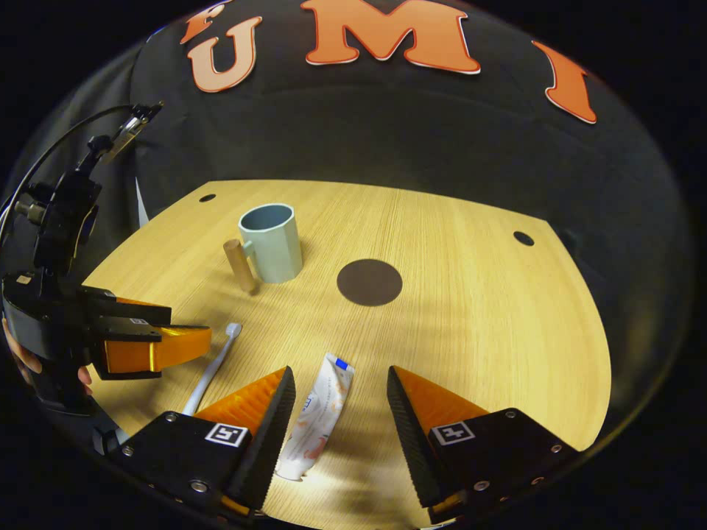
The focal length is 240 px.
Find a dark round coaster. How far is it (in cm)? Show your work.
Location: (368, 283)
Opposite edges: (336, 283), (402, 283)
Size in pixels = 402 - 336 = 66 px
Real size ~ 8.9 cm
Depth = focal length * real size / size in pixels = 240 * 8.9 / 66 = 32.4 cm
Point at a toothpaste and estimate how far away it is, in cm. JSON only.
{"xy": [316, 415], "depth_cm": 17.7}
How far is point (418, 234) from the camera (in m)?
0.392
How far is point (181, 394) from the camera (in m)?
0.193
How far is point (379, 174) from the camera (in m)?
0.519
